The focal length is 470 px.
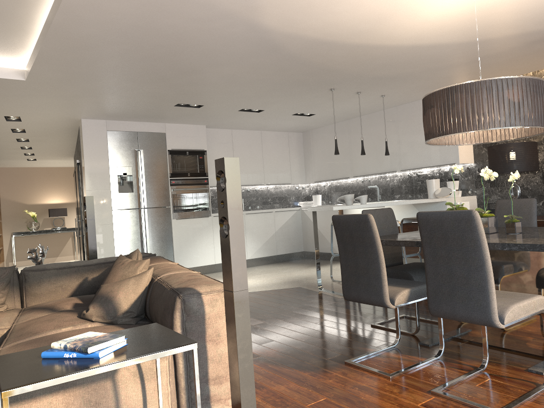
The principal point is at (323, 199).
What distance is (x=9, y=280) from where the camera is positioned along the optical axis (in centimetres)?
359

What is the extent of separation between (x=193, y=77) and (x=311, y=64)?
4.26ft

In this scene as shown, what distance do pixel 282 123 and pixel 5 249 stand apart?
329 inches

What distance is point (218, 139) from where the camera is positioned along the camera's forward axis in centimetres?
830

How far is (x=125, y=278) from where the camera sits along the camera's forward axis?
3.16 metres

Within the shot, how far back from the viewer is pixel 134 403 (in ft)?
6.99

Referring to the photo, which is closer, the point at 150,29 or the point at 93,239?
the point at 150,29

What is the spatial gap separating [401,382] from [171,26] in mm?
3048

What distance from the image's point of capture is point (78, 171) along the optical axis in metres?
7.97

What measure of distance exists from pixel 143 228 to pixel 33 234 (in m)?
6.22

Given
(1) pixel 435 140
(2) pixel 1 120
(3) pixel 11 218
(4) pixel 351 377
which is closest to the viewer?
(4) pixel 351 377

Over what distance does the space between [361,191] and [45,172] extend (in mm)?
8745

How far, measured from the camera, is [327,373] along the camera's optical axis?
2.86 meters

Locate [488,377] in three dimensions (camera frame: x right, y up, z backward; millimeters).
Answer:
(925, -1002, -2622)

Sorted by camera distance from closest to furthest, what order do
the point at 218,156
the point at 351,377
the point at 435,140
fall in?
the point at 351,377 → the point at 435,140 → the point at 218,156

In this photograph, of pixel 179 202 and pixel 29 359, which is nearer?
pixel 29 359

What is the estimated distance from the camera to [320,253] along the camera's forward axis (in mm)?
8654

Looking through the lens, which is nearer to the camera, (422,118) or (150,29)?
(150,29)

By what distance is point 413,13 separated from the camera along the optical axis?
3711 millimetres

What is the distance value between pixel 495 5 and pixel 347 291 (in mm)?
2522

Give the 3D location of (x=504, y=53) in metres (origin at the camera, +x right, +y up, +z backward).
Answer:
(1.93, 1.55, -4.97)

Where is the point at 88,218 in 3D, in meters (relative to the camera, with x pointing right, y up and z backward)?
(-2.24, -0.18, -4.46)

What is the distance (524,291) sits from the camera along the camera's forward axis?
9.61 feet
